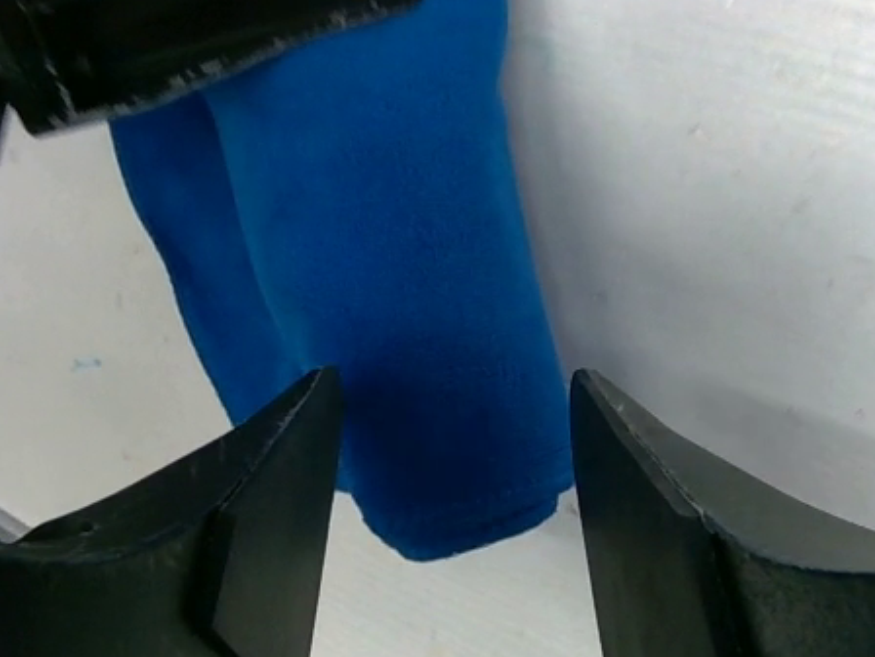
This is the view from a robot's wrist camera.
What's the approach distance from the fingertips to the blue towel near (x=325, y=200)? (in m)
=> Approx. 0.042 metres.
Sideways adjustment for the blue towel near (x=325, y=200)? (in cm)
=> 2.8 centimetres to the left.
